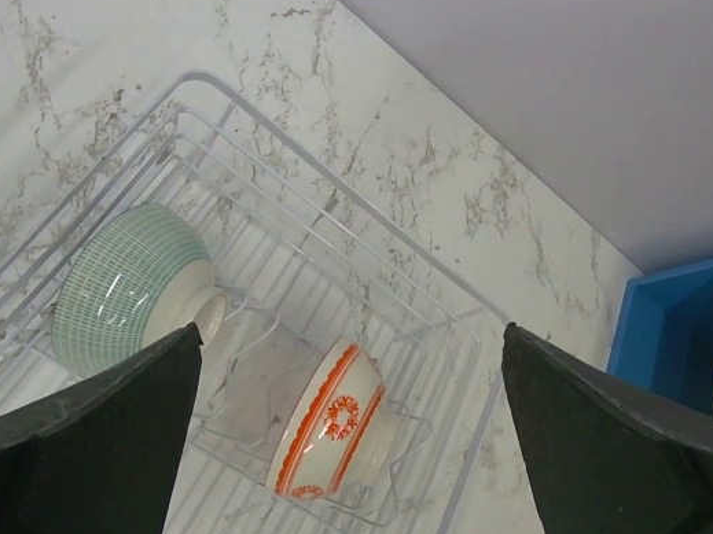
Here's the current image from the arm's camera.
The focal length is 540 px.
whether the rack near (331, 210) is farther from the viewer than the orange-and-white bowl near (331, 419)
Yes.
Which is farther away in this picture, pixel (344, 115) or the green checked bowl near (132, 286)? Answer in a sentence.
I'd go with pixel (344, 115).
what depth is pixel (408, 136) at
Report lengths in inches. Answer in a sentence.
It's roughly 22.3 in from the lens.
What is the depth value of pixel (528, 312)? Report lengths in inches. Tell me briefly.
23.2 in, roughly.
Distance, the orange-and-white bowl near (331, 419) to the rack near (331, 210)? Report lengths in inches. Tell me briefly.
roughly 9.1 in
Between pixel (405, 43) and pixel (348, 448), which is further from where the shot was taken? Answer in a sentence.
Pixel (405, 43) lies farther out.
